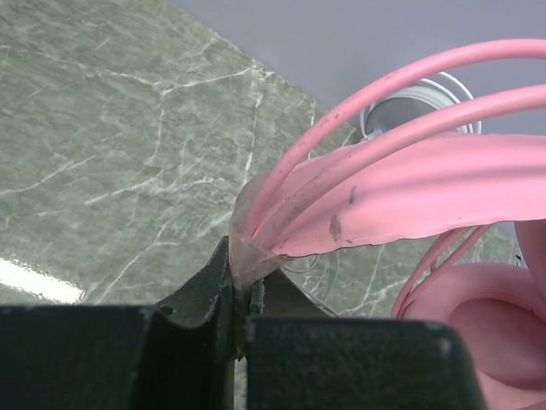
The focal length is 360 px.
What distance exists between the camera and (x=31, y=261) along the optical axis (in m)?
0.332

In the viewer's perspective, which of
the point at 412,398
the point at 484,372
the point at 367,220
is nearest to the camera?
the point at 412,398

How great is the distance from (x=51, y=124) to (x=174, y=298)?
1.265 feet

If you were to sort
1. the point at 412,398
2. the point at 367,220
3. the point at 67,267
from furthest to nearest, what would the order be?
the point at 67,267
the point at 367,220
the point at 412,398

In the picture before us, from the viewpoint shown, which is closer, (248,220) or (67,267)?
(248,220)

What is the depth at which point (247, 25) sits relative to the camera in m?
0.534

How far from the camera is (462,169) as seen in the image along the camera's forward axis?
0.328 ft

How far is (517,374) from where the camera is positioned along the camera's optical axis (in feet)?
0.569

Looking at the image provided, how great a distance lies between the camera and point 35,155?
364 mm

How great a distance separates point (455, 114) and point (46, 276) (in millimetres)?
373

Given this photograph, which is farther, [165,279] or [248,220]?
[165,279]

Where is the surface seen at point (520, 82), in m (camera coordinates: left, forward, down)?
(-0.341, 0.494, -0.169)

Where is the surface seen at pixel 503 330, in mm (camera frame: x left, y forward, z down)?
(-120, 187, 65)

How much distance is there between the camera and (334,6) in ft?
1.561

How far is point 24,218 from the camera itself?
34.0 cm

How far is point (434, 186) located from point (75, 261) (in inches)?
14.03

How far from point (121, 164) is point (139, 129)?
52mm

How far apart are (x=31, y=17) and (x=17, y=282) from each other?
1.013ft

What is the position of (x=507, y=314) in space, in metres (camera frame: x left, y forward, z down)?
(-0.125, 0.191, 0.059)

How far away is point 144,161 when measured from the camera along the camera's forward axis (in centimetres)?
42.2

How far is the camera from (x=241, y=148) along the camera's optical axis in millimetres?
502

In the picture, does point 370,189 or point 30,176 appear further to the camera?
point 30,176

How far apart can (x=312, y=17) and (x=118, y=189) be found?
1.148 feet
